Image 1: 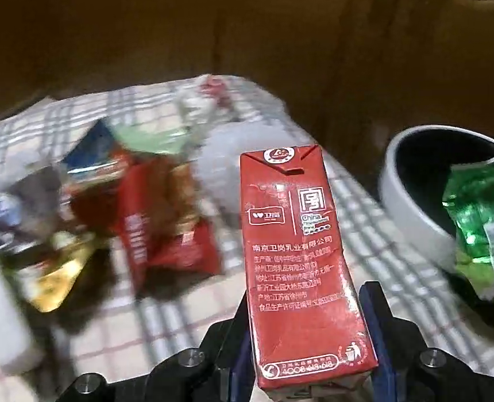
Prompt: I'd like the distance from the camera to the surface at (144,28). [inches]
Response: 35.4 inches

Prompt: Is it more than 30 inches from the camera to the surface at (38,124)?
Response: no

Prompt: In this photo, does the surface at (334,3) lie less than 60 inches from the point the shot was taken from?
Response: yes

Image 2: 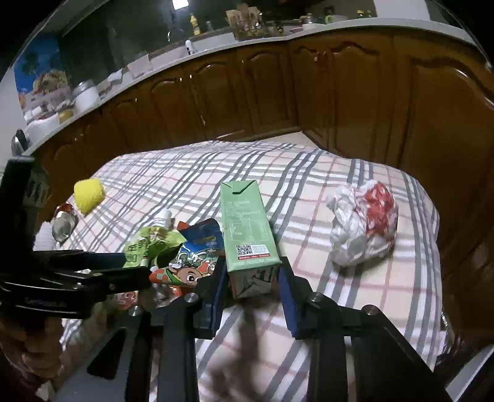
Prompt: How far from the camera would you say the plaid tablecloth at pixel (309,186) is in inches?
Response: 8.1 inches

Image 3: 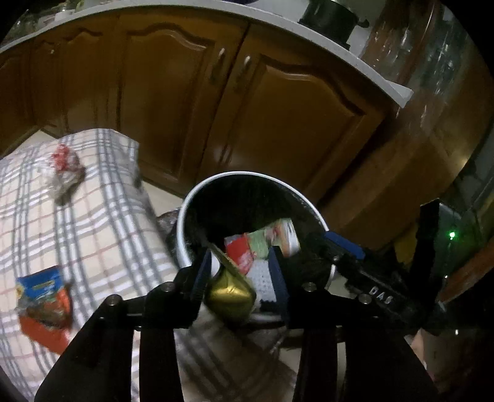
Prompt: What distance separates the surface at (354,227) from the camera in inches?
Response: 22.2 inches

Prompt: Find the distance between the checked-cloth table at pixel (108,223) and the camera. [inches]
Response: 6.9 inches

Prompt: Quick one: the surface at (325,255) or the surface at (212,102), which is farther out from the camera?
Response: the surface at (212,102)

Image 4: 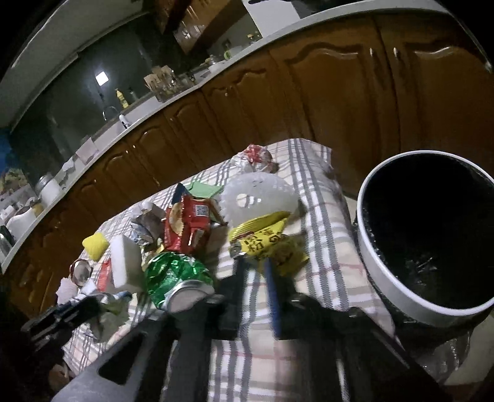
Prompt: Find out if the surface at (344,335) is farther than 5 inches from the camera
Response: no

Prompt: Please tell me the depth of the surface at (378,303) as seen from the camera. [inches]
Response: 4.3 inches

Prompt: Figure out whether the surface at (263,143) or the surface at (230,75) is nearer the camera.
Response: the surface at (230,75)

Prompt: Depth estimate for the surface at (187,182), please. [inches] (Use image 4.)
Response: 17.7 inches

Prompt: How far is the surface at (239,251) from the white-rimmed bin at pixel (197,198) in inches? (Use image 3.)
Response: 4.9 inches

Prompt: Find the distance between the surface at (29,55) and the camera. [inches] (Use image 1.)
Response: 48.2 inches

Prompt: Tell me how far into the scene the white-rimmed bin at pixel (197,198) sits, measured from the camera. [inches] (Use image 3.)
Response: 9.0 inches

